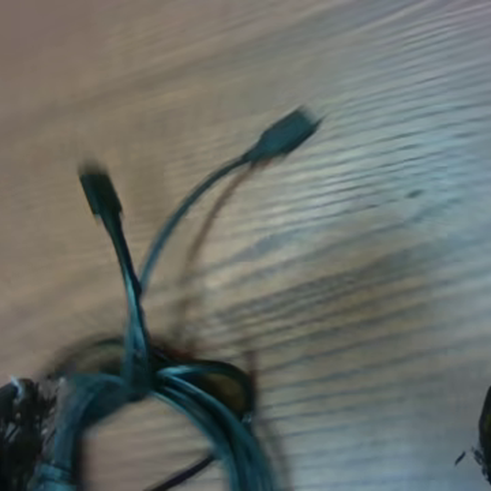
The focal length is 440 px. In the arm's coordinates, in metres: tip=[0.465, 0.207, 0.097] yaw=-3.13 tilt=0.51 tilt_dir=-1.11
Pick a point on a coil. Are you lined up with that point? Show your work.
Coil: pixel (150, 375)
Going straight down, the gripper lands at: (324, 328)
Offset right in the image ≈ -0.079 m
Offset up in the image ≈ -0.024 m
Image right, in the arm's axes = (cos(yaw), sin(yaw)) = (cos(-3.13), sin(-3.13)) = (-1.000, -0.012)
Image up, in the arm's axes = (-sin(yaw), cos(yaw)) = (0.012, -1.000)
Move = offset right × image right + offset up × image up = -0.079 × (-1.000, -0.012) + (-0.024) × (0.012, -1.000) = (0.079, 0.025) m
New position = tip + move = (0.465, 0.207) + (0.079, 0.025) = (0.544, 0.232) m
Length of the move = √(0.079² + 0.025²) = 0.083 m
Lined up (within 0.02 m)? 0.083 ≥ 0.02, so no
